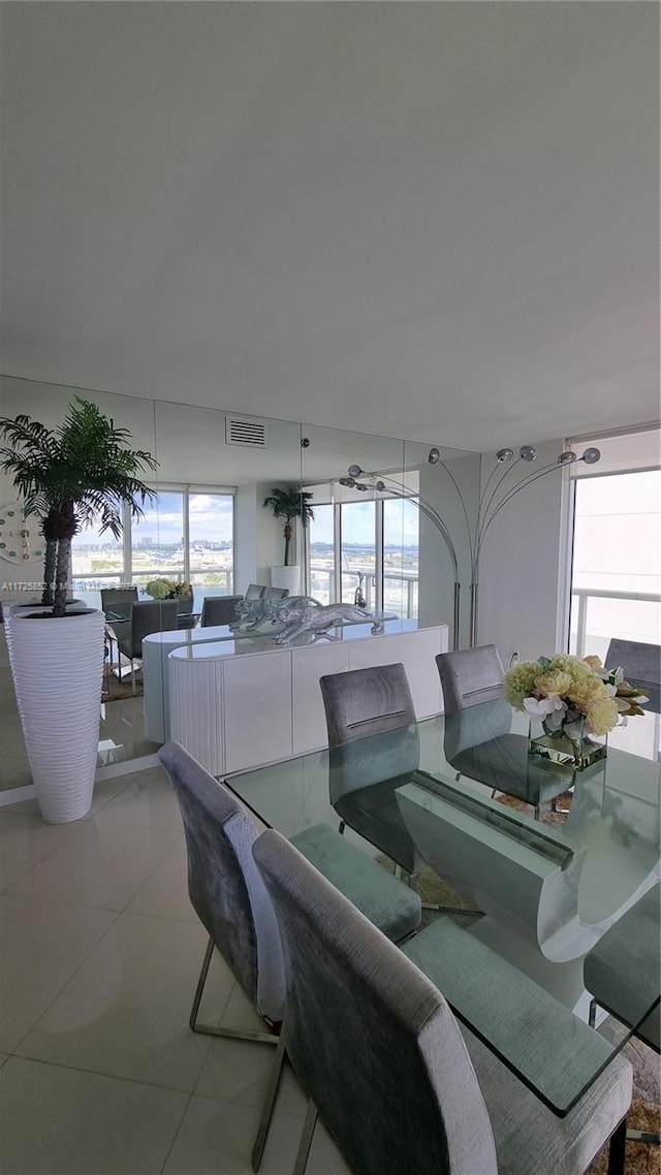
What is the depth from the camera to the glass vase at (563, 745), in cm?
222.7
